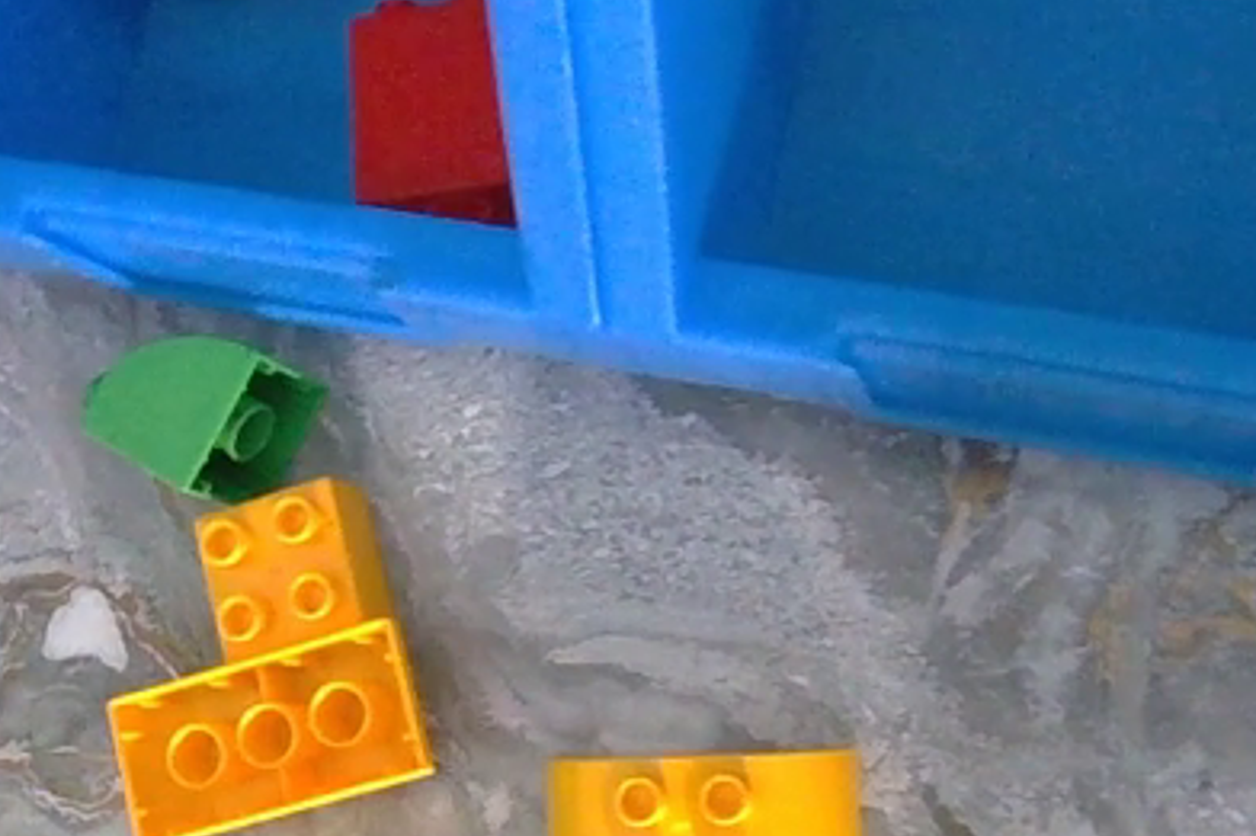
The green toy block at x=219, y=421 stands 1.2 inches high.
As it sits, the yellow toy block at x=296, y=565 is 0.9 inches tall.
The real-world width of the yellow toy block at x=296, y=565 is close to 1.4 inches.
